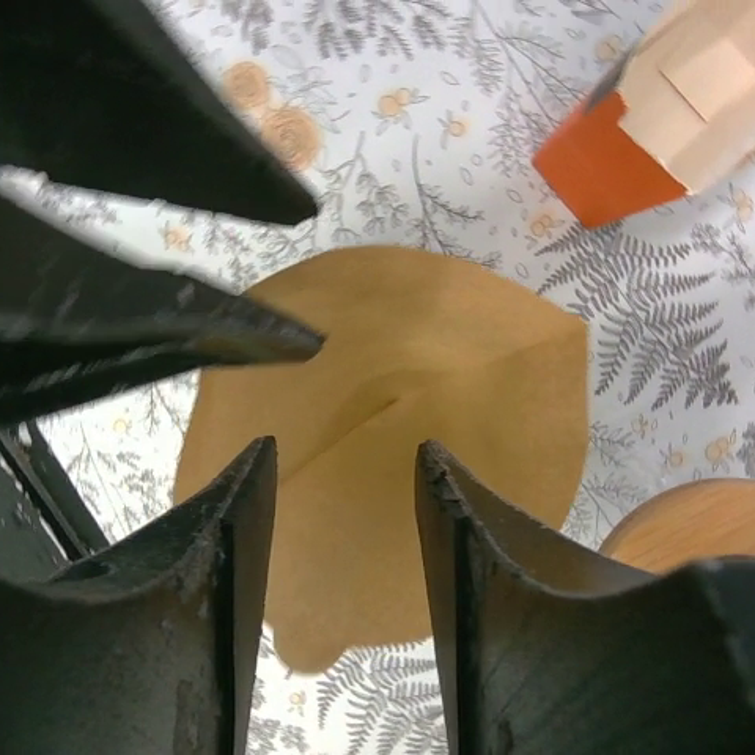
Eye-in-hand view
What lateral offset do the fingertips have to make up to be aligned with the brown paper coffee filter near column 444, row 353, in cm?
right by 3.1 centimeters
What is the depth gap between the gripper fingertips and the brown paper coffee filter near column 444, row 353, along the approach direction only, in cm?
around 4.8 centimeters
